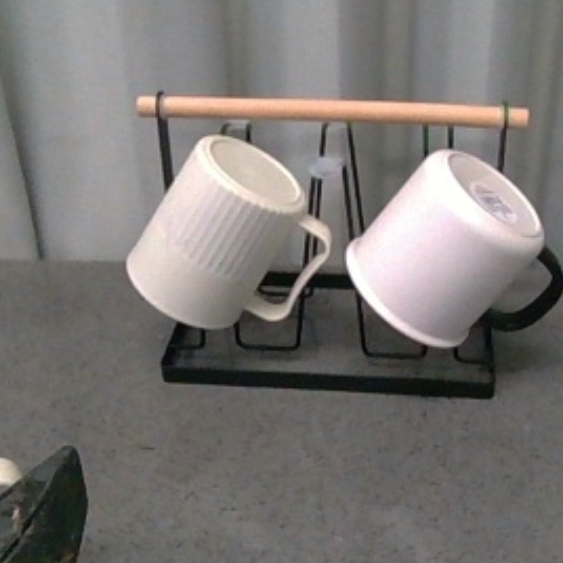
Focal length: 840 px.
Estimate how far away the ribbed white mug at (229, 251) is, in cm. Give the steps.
True span ≈ 11.5 cm
Edge pixels: (187, 322), (282, 166)
Apparent span = √((282 - 187)² + (322 - 166)²) = 183 px
Depth = focal length × true span / apparent span = 840 × 11.5 / 183 = 52.8 cm
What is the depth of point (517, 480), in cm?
49.0
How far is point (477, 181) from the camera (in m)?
0.494
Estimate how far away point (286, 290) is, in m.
0.623
